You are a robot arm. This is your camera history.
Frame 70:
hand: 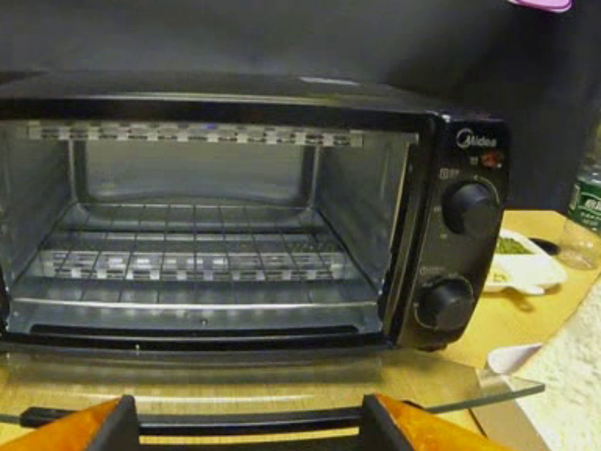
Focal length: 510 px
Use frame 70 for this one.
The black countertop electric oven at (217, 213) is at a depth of 0.485 m.
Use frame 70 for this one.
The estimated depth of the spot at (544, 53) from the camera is 0.732 m.
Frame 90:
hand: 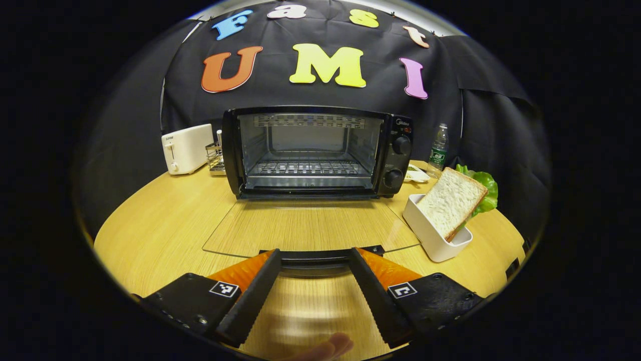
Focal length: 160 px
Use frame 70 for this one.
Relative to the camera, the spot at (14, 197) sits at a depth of 0.286 m.
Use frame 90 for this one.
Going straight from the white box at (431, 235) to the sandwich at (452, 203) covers 0.071 m.
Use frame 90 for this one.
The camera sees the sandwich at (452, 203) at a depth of 0.183 m.
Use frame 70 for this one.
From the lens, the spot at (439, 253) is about 0.287 m away.
